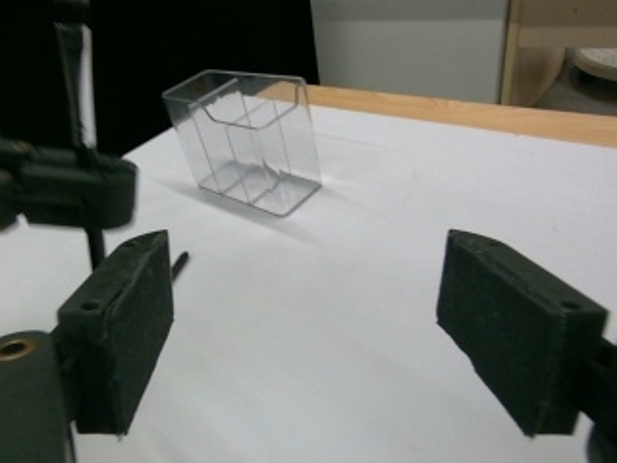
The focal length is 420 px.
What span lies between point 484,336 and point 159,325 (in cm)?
6.7

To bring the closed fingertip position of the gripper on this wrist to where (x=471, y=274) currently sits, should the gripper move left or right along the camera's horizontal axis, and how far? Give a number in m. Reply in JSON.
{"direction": "right", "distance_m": 0.036}

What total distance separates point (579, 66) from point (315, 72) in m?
1.012

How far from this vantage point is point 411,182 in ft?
1.223

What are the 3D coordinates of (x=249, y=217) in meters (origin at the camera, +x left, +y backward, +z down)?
(0.053, -0.373, -0.013)

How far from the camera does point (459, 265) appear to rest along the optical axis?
0.310ft

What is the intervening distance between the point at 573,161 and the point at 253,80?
0.892 feet

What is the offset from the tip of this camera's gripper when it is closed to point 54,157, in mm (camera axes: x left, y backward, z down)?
(100, -47, -36)

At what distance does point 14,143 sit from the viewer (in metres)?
0.167

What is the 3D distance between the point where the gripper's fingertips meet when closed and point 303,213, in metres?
0.252

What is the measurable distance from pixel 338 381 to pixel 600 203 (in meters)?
0.228

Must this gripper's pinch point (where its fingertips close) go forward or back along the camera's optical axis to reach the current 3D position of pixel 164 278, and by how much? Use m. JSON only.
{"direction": "back", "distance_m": 0.021}

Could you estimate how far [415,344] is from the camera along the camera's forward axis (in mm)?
248

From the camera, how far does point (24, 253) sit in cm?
38.8

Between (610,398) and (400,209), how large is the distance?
28.6cm

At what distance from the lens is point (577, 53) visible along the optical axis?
5.668ft

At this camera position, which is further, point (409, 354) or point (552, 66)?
point (552, 66)

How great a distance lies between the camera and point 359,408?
0.731ft

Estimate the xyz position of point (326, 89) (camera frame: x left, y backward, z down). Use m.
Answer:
(-0.026, -0.628, -0.211)

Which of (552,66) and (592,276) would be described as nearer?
(592,276)

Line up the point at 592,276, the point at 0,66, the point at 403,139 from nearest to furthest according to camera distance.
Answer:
the point at 592,276, the point at 403,139, the point at 0,66

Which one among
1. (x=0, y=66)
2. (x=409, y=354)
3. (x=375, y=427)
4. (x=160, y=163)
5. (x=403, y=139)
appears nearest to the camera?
(x=375, y=427)

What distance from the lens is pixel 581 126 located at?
43.2 cm

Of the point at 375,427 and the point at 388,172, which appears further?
the point at 388,172

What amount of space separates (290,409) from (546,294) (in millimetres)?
183

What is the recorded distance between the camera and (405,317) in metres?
0.263

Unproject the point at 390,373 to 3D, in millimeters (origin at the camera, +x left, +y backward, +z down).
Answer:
(-44, -236, 78)
